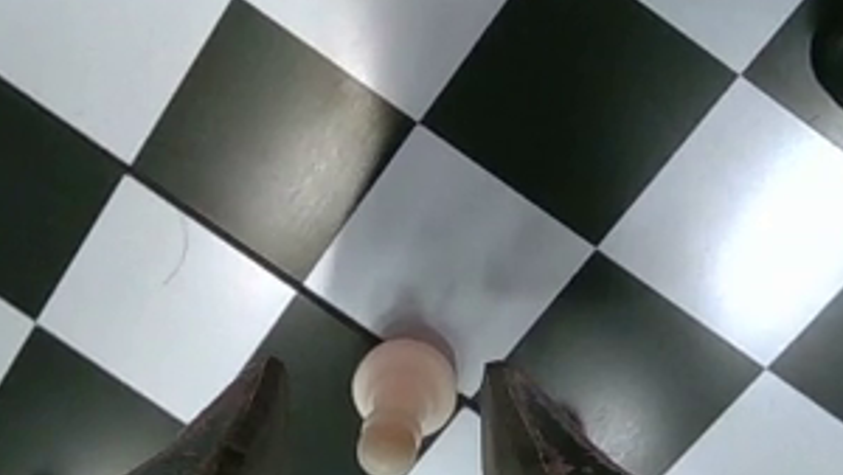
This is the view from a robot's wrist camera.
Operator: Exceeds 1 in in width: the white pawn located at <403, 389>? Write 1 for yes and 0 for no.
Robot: 0
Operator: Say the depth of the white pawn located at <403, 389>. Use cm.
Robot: Roughly 16.2 cm from the viewpoint.
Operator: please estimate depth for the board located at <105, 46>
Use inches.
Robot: Estimated at 6.3 in.
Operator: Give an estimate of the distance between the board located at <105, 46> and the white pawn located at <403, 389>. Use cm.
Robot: Estimated: 6.6 cm.
